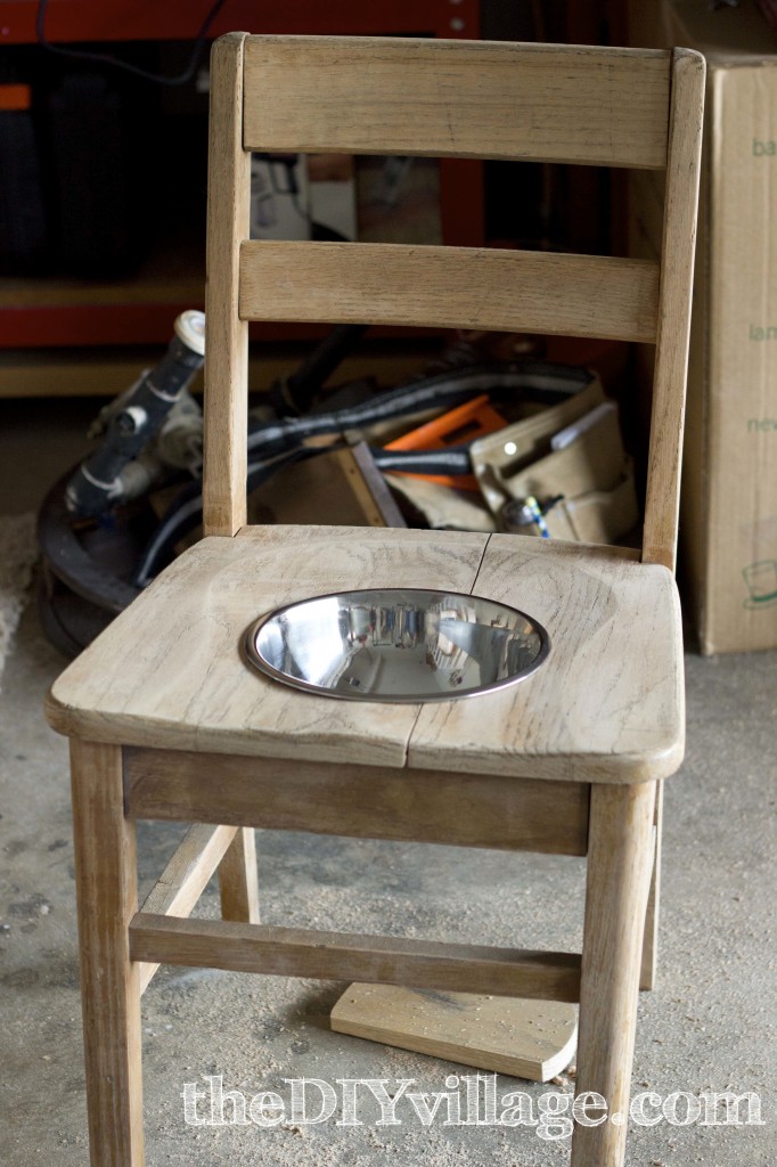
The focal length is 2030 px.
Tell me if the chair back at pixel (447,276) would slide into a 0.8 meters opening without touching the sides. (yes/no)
Yes.

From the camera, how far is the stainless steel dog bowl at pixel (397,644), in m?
About 1.40 meters.

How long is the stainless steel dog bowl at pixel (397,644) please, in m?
About 0.21 meters.

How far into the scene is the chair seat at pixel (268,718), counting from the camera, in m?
About 1.25 meters.

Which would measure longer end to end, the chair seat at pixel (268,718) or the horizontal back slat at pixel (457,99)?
The chair seat.

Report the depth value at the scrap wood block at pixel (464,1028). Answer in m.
About 1.59 meters.

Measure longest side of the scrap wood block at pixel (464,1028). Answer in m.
About 0.19 meters.

